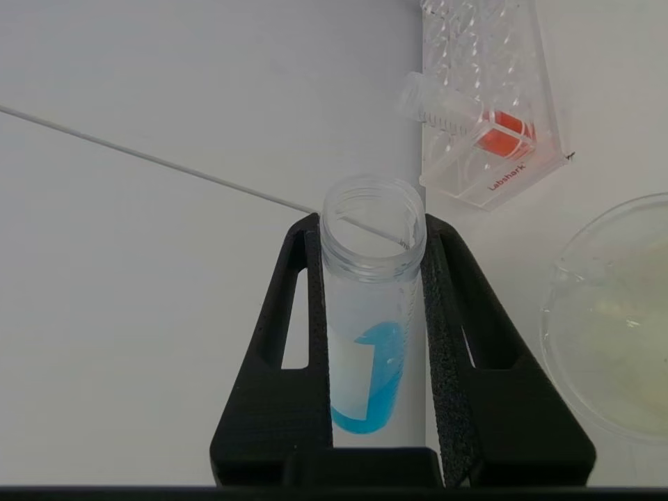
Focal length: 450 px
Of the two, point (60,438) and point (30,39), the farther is point (30,39).
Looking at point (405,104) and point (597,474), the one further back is point (405,104).
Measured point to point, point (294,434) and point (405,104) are 29.8 centimetres apart.
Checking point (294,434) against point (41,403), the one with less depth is point (294,434).
